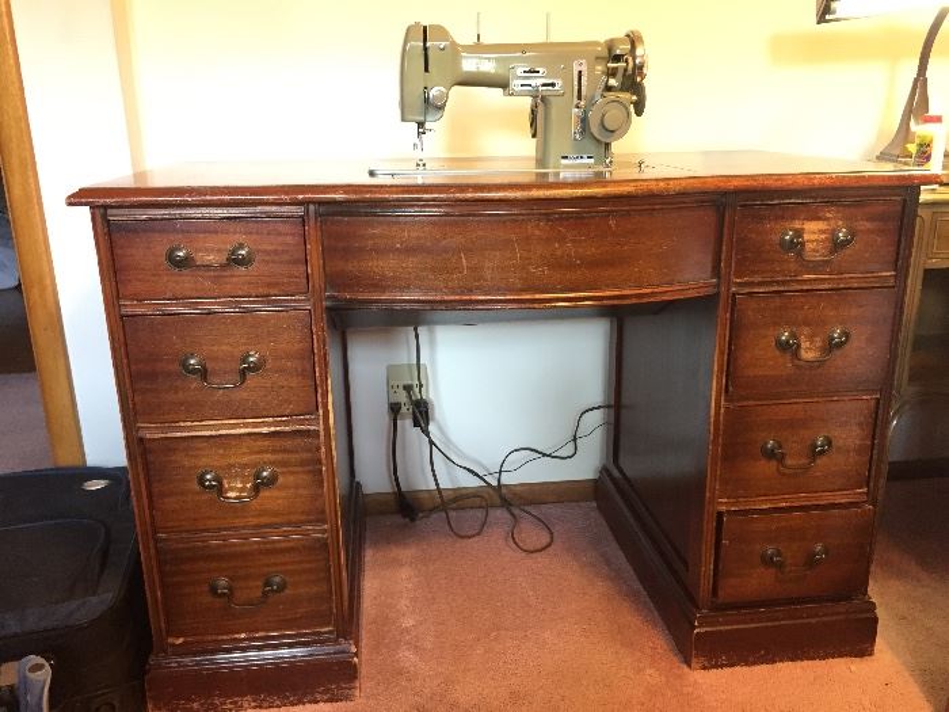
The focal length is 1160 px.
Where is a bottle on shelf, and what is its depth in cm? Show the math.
Pixel: (930, 143)
Edges: (927, 167), (933, 114)
Size in the image = √((933 - 927)² + (167 - 114)²) = 53 px
Actual size ≈ 8.6 cm
Distance from the camera = focal length × actual size / size in the image = 1160 × 8.6 / 53 = 188.2 cm
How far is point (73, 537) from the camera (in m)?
1.748
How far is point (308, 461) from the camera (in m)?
1.616
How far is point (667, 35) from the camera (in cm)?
199.8
